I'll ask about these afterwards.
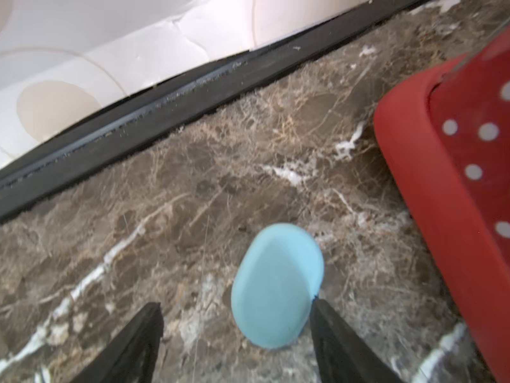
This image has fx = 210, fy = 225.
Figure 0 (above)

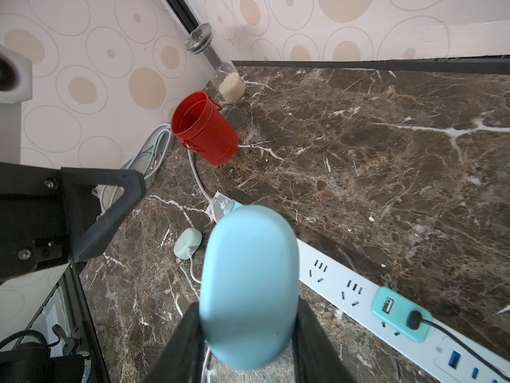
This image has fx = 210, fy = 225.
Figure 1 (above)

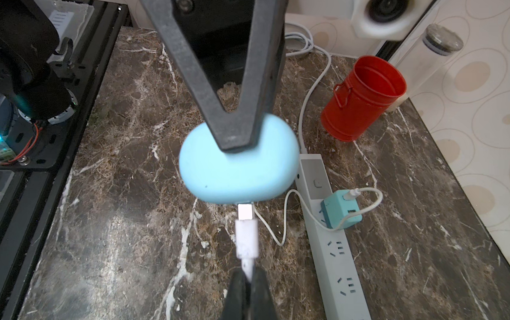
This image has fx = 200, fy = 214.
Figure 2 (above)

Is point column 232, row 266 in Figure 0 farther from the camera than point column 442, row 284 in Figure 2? nope
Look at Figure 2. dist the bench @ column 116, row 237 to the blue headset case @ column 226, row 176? around 24.7 centimetres
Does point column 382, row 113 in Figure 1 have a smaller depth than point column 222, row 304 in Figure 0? nope
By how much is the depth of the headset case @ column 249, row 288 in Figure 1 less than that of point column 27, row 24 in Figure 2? 13.5 centimetres
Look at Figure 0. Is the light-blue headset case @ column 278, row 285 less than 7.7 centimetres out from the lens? nope
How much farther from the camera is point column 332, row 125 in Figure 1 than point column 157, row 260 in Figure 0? 25.3 centimetres
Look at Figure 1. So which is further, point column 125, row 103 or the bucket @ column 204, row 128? point column 125, row 103
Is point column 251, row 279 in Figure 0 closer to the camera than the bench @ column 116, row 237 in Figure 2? yep
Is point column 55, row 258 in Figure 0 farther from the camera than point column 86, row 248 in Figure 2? nope
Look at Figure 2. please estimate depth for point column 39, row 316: around 20.2 centimetres
